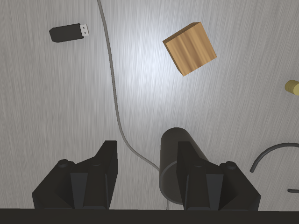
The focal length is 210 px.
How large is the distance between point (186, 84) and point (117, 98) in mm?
108

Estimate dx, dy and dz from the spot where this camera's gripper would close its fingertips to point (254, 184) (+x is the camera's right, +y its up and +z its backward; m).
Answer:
(0.198, -0.109, -0.272)

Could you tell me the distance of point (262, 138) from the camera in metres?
0.36

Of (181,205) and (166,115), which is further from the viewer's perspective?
(181,205)

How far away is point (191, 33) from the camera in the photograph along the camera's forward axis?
0.25 meters

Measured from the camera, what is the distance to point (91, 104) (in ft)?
1.08

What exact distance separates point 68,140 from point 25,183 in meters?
0.12

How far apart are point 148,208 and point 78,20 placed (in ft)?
1.14

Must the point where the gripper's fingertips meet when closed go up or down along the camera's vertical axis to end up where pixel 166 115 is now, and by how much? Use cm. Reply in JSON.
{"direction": "up", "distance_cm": 2.2}

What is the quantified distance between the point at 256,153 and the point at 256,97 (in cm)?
10.5

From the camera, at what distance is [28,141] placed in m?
0.35

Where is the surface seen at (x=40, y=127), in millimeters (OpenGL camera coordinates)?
(-176, -24, -342)

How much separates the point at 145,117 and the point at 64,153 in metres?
0.15

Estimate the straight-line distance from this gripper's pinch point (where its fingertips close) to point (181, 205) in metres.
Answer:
0.33

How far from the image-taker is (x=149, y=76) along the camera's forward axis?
316mm

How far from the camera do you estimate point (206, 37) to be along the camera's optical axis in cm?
25.4

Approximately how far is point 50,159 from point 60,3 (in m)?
0.25

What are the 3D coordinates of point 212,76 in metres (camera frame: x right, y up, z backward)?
(0.095, 0.053, -0.320)

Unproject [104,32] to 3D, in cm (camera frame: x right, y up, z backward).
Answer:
(-6.1, 10.8, -28.9)

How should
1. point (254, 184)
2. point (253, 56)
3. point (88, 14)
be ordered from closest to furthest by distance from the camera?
point (88, 14) → point (253, 56) → point (254, 184)

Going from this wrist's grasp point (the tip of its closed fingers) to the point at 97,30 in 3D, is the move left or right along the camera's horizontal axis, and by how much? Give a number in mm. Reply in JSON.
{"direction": "left", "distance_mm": 70}

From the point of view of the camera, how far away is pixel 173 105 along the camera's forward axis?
33.5 cm

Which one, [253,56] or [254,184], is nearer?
[253,56]

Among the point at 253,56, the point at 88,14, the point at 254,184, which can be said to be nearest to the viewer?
the point at 88,14

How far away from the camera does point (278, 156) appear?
37.8 centimetres

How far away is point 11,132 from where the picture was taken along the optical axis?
34.3 cm

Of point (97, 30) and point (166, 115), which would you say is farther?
point (166, 115)
